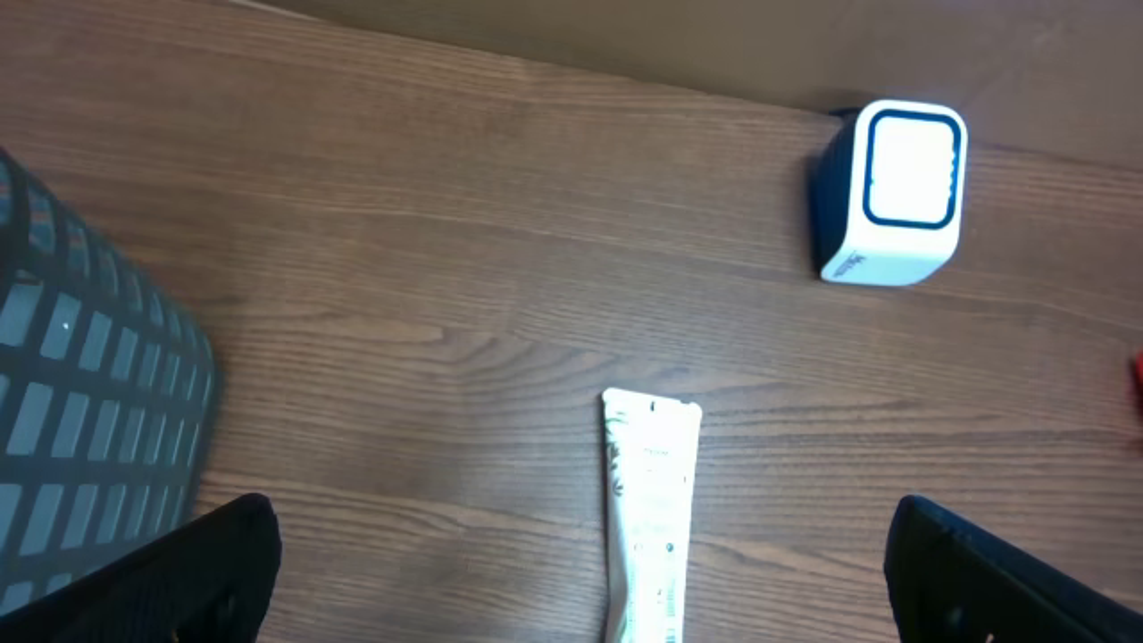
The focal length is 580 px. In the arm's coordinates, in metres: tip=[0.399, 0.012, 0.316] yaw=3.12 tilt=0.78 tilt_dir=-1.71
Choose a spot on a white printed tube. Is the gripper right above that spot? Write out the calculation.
White printed tube: at (649, 422)
Where the gripper would land: (513, 514)
Gap right in the image ≈ 0.095 m
Gap up in the image ≈ 0.065 m
Image right, in the arm's axes = (cos(yaw), sin(yaw)) = (cos(3.12), sin(3.12)) = (-1.000, 0.022)
Image up, in the arm's axes = (-sin(yaw), cos(yaw)) = (-0.022, -1.000)
Move = gap right * image right + gap up * image up = 0.095 * (-1.000, 0.022) + 0.065 * (-0.022, -1.000) = (-0.096, -0.063) m
New position = tip + move = (0.399, 0.012) + (-0.096, -0.063) = (0.303, -0.051) m
Length of the move = sqrt((-0.096)^2 + (-0.063)^2) = 0.115 m
Lined up (within 0.02 m)? 0.115 >= 0.02, so no
